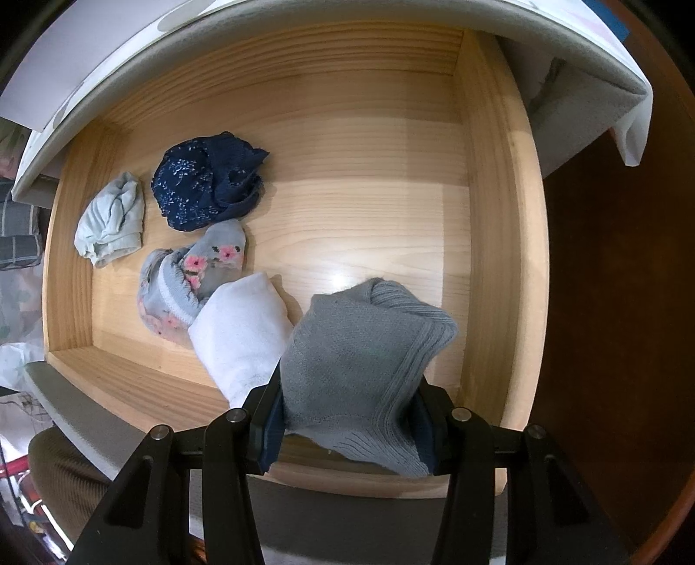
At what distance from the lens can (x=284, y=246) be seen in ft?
0.58

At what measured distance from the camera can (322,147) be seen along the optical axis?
17.2 cm

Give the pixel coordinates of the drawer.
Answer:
[491,261]

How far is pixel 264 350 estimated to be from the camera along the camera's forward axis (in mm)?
139

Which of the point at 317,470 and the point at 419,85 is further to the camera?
the point at 419,85

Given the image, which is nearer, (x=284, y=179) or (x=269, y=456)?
(x=269, y=456)

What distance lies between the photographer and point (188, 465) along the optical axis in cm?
6.0

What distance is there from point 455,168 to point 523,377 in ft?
0.46

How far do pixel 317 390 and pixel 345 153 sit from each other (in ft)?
0.51

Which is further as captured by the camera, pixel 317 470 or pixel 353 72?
pixel 353 72

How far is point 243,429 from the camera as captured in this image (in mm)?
70

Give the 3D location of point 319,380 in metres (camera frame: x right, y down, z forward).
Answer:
(-0.009, 0.029, 0.087)

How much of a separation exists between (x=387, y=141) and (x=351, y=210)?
59 millimetres

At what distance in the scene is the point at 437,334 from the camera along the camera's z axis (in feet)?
0.29

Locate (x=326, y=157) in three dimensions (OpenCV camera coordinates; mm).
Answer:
(-13, -97, 172)

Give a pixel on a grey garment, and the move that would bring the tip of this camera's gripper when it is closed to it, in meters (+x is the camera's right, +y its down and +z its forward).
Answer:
(361, 357), offset (0.004, -0.016, -0.041)

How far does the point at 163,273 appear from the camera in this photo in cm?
14.1

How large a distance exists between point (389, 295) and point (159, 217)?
222 mm

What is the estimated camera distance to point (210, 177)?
5.98 inches
